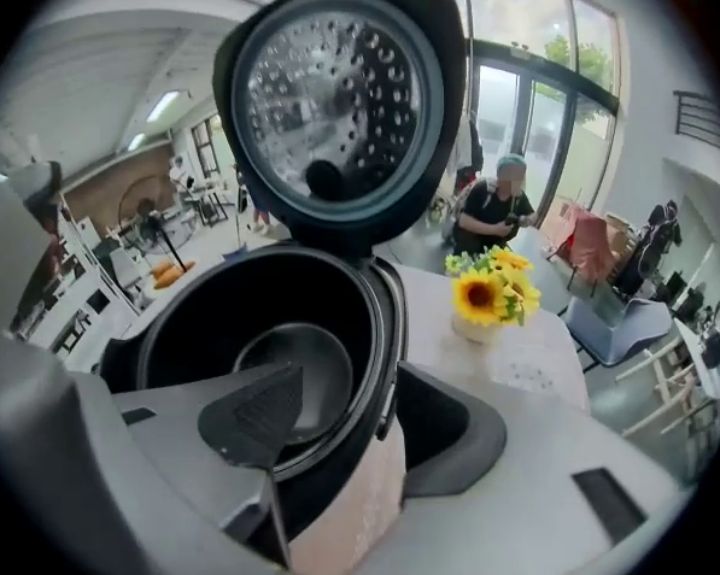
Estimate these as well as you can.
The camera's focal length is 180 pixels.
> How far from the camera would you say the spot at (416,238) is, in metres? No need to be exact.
2.12
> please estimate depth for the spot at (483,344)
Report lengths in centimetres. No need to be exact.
33
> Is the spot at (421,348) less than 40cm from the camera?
yes
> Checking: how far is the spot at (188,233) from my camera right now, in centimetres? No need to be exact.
306
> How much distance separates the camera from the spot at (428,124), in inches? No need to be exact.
4
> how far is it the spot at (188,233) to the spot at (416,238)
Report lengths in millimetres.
4691
